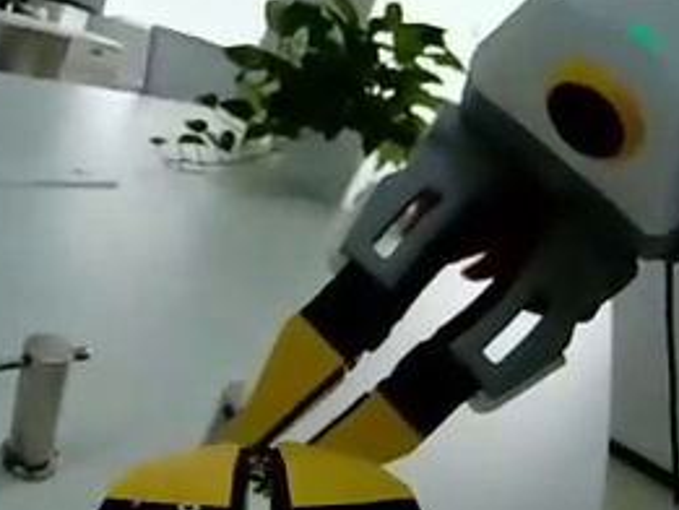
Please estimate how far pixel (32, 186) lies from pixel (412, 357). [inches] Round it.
Estimated: 18 in.
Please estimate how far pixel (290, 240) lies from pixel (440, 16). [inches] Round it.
Estimated: 93 in.
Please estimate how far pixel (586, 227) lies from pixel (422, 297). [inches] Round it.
Estimated: 19 in.
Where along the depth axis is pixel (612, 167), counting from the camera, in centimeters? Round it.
That's 12 cm.
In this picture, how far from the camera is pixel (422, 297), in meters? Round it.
0.64 m from the camera.
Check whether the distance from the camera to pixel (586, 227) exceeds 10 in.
No
